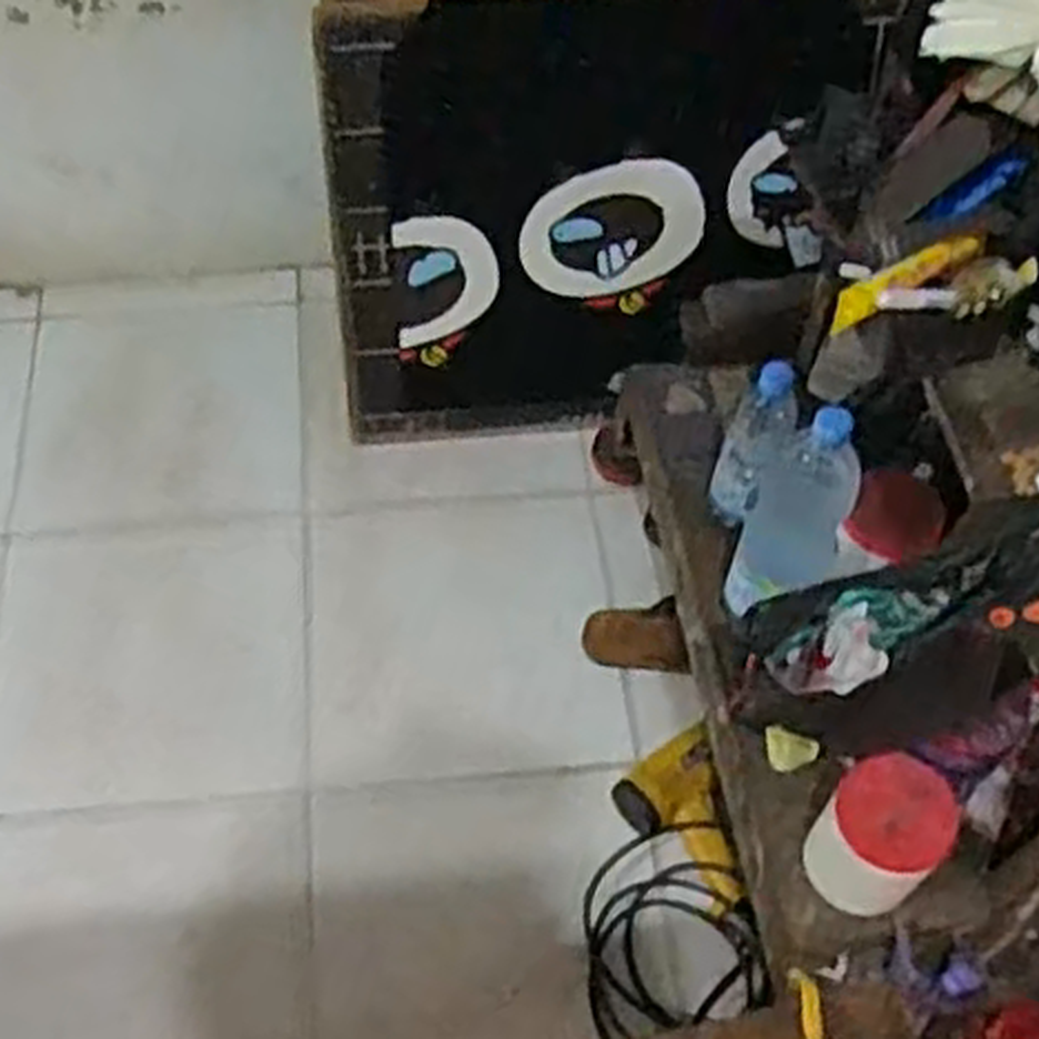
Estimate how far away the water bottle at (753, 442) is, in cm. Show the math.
Opposite edges: (793, 368), (712, 508)
Physical size ≈ 17.1 cm
Apparent size = √((793 − 712)² + (508 − 368)²) = 162 px
Focal length ≈ 1240 px
Depth = focal length × physical size ÷ apparent size = 1240 × 17.1 ÷ 162 = 130.9 cm
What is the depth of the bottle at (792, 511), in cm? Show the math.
Opposite edges: (830, 406), (777, 597)
Physical size ≈ 19.2 cm
Apparent size = √((830 − 777)² + (597 − 406)²) = 198 px
Depth = focal length × physical size ÷ apparent size = 1240 × 19.2 ÷ 198 = 120.2 cm
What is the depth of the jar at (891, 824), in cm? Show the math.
Opposite edges: (927, 763), (837, 910)
Physical size ≈ 15.9 cm
Apparent size = √((927 − 837)² + (910 − 763)²) = 172 px
Depth = focal length × physical size ÷ apparent size = 1240 × 15.9 ÷ 172 = 114.6 cm
